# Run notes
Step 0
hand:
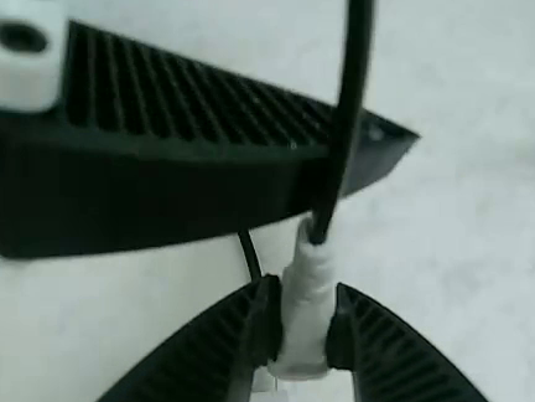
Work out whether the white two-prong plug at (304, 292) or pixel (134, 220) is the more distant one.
white two-prong plug at (304, 292)
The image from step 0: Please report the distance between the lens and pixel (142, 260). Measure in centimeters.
25.6
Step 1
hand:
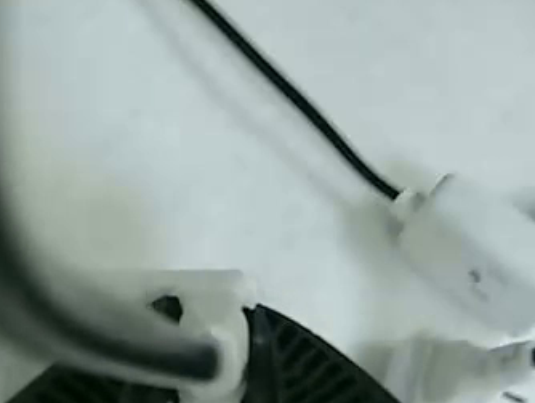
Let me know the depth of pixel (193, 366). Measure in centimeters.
11.3
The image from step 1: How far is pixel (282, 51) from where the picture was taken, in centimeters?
26.2
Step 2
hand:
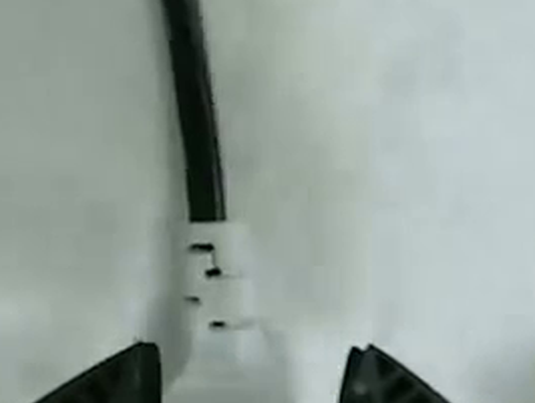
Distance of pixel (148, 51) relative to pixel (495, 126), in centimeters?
4.9
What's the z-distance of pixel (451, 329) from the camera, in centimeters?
13.7
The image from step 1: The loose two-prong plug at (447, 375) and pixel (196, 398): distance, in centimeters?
9.0
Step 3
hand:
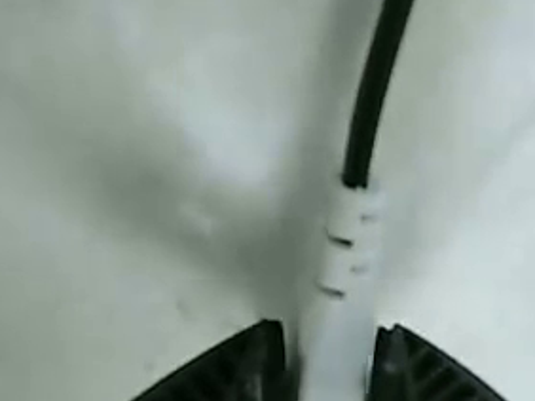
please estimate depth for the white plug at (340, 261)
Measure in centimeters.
11.1
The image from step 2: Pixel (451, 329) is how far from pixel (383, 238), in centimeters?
1.8
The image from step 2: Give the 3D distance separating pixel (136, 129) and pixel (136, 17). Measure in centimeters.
1.5
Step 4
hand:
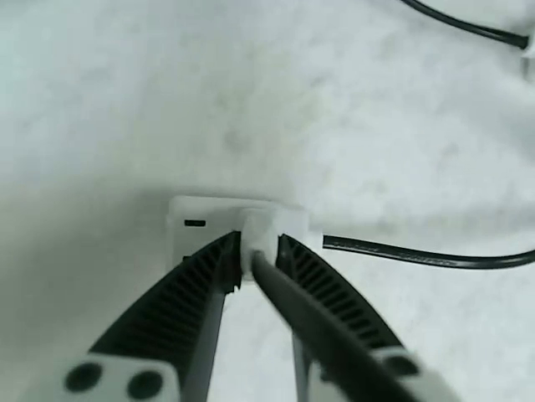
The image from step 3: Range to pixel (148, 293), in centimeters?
13.0
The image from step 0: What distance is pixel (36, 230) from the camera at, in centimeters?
7.3
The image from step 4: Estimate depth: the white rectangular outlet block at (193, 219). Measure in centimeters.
13.9
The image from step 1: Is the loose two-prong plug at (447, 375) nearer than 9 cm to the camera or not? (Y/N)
N
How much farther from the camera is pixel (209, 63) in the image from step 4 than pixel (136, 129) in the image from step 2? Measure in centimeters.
2.0
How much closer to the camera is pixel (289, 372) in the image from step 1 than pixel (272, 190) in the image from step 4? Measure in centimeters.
3.7
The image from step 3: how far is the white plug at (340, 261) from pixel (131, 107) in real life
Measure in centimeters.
3.3
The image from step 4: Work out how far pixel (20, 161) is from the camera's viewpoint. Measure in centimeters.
13.5
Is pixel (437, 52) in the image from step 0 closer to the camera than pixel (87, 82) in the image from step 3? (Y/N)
N
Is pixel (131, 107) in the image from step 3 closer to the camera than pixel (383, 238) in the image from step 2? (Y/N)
Y
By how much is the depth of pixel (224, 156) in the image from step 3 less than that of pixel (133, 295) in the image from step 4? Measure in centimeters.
2.5
